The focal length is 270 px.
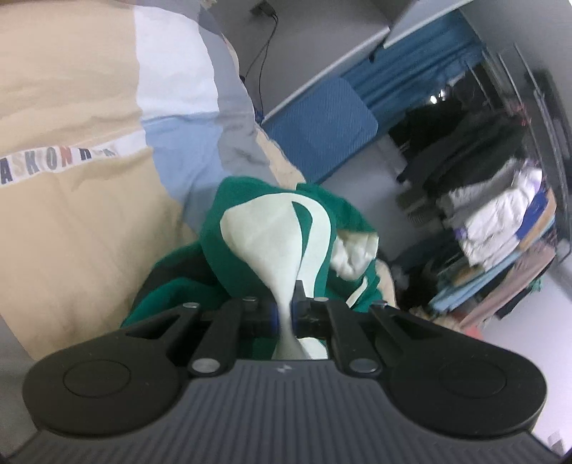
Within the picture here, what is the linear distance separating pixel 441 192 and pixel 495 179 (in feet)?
1.815

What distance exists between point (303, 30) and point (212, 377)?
166.4 cm

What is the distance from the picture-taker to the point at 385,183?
2507mm

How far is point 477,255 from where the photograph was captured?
135.7 centimetres

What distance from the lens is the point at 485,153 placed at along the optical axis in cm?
114.4

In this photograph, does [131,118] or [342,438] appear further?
[131,118]

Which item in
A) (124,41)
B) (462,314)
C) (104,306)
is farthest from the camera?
(462,314)

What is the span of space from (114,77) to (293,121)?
4.282ft

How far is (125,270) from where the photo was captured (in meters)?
0.210

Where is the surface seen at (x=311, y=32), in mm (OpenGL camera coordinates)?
(162, 1105, -1238)

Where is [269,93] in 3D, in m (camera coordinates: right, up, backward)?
(-0.082, 0.767, -1.430)

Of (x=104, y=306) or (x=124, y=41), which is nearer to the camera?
(x=104, y=306)

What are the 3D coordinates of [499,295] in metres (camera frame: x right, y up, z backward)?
(1.754, -0.575, -1.564)

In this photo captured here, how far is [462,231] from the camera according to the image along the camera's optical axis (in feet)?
4.411

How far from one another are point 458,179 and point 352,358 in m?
1.549

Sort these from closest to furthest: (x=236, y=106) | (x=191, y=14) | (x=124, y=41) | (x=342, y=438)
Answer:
(x=342, y=438) → (x=124, y=41) → (x=191, y=14) → (x=236, y=106)

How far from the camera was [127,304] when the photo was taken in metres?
0.195

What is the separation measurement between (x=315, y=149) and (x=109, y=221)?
1375 mm

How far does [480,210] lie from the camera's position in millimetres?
1283

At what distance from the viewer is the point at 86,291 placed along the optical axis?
16.2 cm

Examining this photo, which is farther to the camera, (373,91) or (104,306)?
(373,91)

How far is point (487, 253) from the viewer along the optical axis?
1.320 m

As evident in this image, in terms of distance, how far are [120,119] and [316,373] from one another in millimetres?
331
